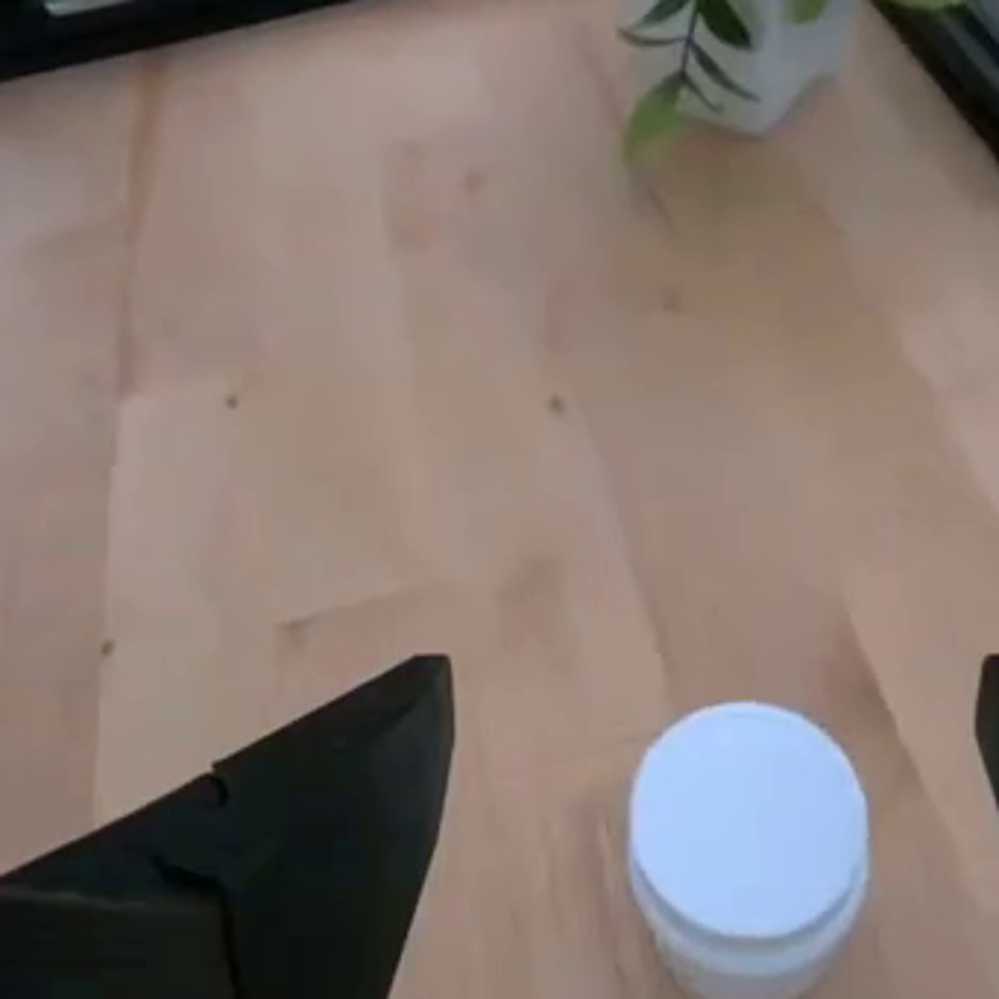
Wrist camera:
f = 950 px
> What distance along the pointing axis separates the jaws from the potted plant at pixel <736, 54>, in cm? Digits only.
23.2
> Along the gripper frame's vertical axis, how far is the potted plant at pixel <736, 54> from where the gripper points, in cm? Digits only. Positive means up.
9.0
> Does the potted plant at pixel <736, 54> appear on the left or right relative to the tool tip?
right
